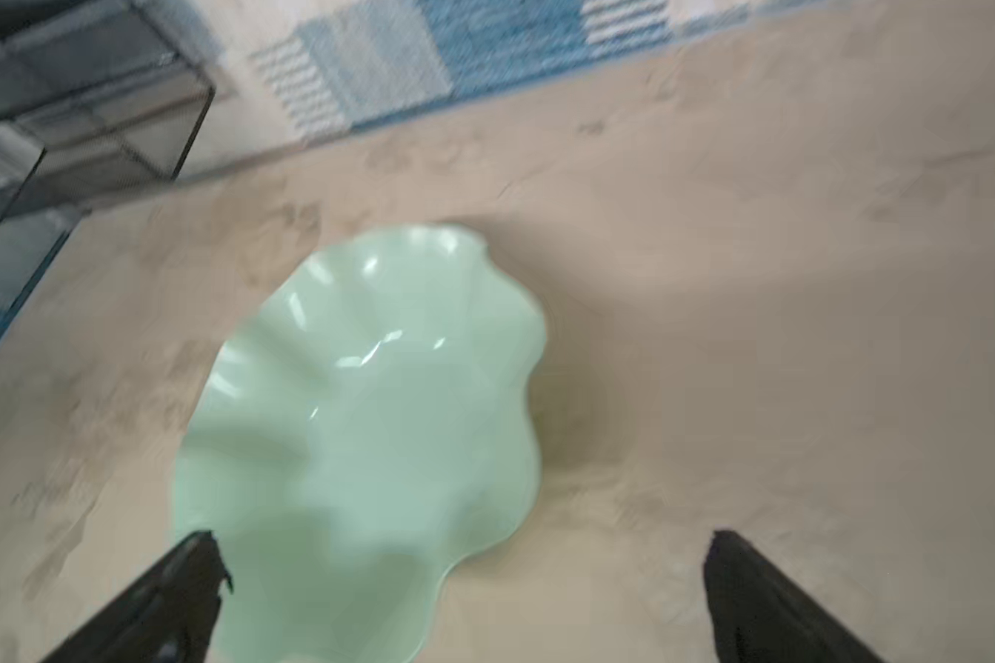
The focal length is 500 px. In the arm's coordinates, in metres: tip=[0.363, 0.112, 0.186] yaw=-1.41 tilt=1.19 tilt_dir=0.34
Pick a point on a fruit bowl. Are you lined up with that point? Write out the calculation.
Fruit bowl: at (355, 470)
Where the gripper would land, going straight down: (617, 649)
Error right in the image ≈ -0.143 m
Error up in the image ≈ 0.092 m
Image right, in the arm's axes = (cos(yaw), sin(yaw)) = (cos(-1.41), sin(-1.41)) = (0.160, -0.987)
Image up, in the arm's axes = (-sin(yaw), cos(yaw)) = (0.987, 0.160)
Move = error right * image right + error up * image up = -0.143 * (0.160, -0.987) + 0.092 * (0.987, 0.160) = (0.068, 0.156) m
Goal = tip + move = (0.363, 0.112) + (0.068, 0.156) = (0.431, 0.268) m
Distance to move = sqrt(0.068^2 + 0.156^2) = 0.170 m
Lined up (within 0.02 m)? 0.170 >= 0.02, so no
